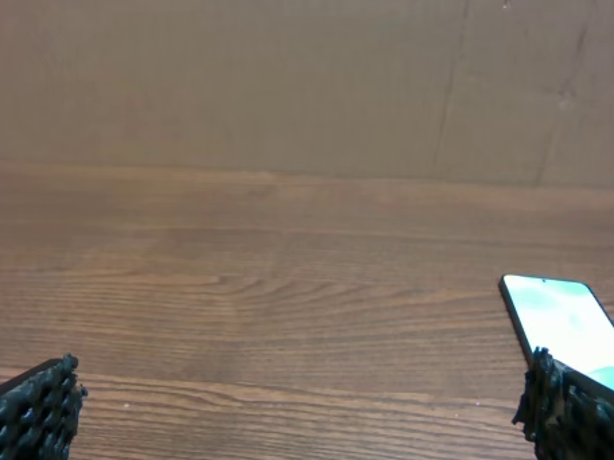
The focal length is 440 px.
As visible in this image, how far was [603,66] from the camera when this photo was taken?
0.55 m

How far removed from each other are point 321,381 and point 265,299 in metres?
0.10

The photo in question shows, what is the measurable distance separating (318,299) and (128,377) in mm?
165

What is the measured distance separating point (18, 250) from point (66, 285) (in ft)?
0.31

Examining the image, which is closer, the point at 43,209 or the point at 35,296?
the point at 35,296

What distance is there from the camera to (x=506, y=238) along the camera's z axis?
0.49 metres

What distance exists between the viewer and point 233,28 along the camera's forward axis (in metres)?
0.54

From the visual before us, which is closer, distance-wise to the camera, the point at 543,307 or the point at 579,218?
the point at 543,307

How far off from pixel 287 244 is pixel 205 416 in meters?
0.21

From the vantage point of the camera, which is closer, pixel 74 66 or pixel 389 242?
pixel 389 242

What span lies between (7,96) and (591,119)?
2.594 feet

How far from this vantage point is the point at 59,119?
0.60m

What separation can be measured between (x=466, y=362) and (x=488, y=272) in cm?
13.0

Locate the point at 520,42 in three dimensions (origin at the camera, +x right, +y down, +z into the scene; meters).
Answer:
(0.260, -0.229, 0.542)

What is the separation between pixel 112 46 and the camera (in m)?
0.55

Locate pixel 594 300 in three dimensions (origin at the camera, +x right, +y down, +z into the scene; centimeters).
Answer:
(24.8, 6.1, 38.6)

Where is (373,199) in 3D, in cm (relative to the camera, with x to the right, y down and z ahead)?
(8.4, -3.8, 56.1)

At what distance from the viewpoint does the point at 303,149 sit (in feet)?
2.01

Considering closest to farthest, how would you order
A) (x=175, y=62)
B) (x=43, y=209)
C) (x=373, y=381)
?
(x=373, y=381), (x=43, y=209), (x=175, y=62)

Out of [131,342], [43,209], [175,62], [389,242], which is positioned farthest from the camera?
[175,62]

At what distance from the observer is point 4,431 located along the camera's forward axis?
67 mm

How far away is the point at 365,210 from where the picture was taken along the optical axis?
0.53 meters

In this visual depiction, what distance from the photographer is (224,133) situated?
605 millimetres
